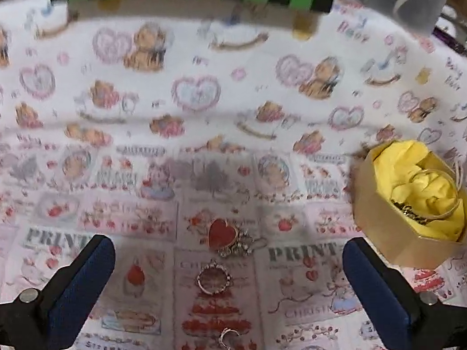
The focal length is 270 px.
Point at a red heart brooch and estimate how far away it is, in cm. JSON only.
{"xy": [221, 234], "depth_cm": 18.7}
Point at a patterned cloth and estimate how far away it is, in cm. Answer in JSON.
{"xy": [14, 218], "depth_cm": 16.2}
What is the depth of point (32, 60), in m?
0.162
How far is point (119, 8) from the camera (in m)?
0.149
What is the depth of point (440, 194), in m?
0.207
